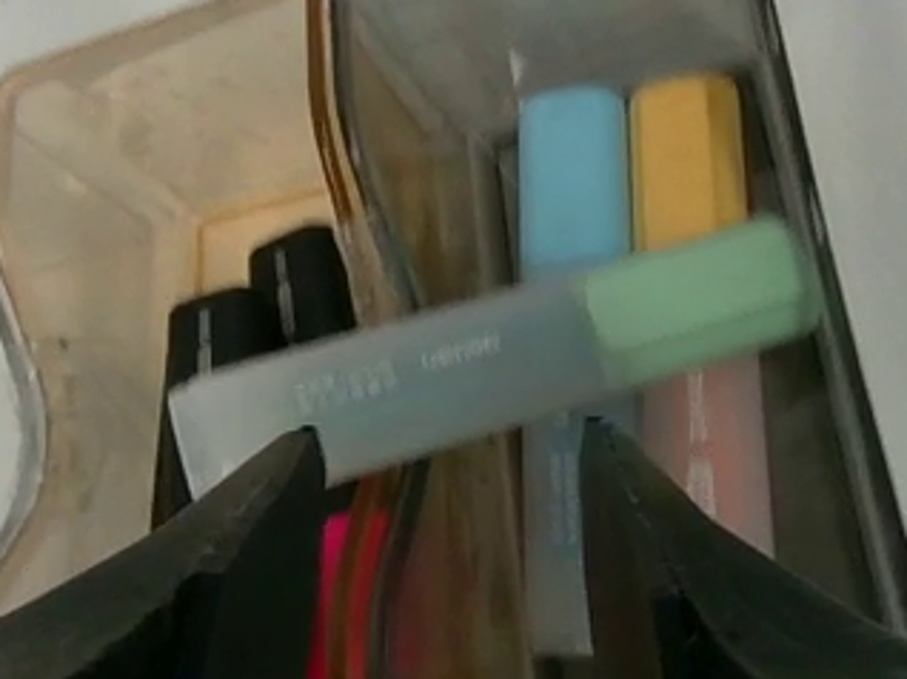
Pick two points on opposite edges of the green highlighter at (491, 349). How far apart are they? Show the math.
Actual size ≈ 2.4 cm
Opposite edges: (477, 296), (514, 428)
Size in the image = √((514 - 477)² + (428 - 296)²) = 137 px
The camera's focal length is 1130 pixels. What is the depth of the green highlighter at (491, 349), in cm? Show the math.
Distance = focal length · actual size / size in the image = 1130 · 2.4 / 137 = 19.8 cm
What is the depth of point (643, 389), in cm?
21.8
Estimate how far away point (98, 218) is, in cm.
25.7
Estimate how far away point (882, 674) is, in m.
0.067
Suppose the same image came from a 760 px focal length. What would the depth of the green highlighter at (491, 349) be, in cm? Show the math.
Distance = focal length · actual size / size in the image = 760 · 2.4 / 137 = 13.3 cm
